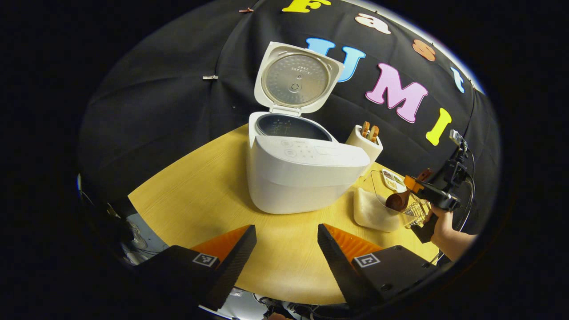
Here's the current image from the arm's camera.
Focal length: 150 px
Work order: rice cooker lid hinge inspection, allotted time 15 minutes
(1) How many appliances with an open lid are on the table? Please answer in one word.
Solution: One
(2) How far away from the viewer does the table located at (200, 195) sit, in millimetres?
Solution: 283 mm
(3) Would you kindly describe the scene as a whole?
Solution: A wide-angle view shows a wooden table holding a white rice cooker, a white container with brown items standing in it, and a pale bowl. Behind the table hangs a dark cloth decorated with colourful letters. A hand holding a black and orange device reaches in from the right, and two gripper fingers are visible in the foreground.
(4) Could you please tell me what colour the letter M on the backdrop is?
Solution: The letter M is pink.
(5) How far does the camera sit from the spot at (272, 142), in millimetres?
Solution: 197 mm
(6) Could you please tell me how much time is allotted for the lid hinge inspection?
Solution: 15 minutes
